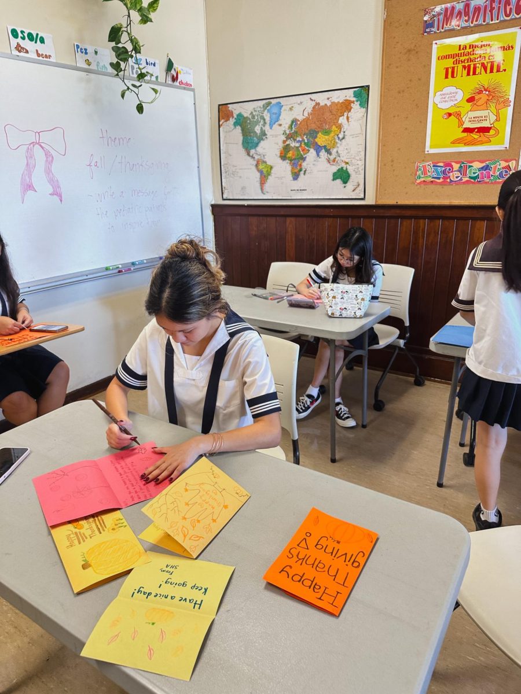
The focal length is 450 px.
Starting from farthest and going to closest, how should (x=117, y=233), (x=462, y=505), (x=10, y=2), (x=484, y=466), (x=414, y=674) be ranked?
(x=117, y=233)
(x=10, y=2)
(x=462, y=505)
(x=484, y=466)
(x=414, y=674)

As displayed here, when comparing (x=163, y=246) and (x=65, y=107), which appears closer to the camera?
(x=65, y=107)

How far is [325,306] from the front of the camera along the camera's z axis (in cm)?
244

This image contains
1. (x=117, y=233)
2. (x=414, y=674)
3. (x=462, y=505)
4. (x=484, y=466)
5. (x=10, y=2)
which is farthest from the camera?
(x=117, y=233)

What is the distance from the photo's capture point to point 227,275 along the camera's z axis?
4.07m

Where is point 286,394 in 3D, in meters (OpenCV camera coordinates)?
(0.09, 0.16, 1.56)

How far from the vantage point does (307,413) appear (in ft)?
9.15

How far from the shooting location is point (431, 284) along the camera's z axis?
310 centimetres

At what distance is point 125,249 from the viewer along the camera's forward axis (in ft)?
10.5

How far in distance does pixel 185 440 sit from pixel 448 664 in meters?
1.03

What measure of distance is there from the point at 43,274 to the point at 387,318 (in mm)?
2289

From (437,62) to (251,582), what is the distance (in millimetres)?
3082

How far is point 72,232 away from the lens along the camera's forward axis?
111 inches

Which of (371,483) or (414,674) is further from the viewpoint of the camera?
(371,483)

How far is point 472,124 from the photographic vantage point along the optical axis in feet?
8.91

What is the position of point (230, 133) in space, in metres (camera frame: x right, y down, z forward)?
(-0.24, -1.74, 3.70)

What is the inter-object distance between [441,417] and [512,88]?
6.30ft

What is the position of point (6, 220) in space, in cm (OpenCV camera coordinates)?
(-139, -69, 248)

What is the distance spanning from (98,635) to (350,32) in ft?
11.4

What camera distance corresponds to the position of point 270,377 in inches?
48.4

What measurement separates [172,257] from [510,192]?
1026mm

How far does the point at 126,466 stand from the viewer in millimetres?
1038

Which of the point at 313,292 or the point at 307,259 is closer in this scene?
the point at 313,292
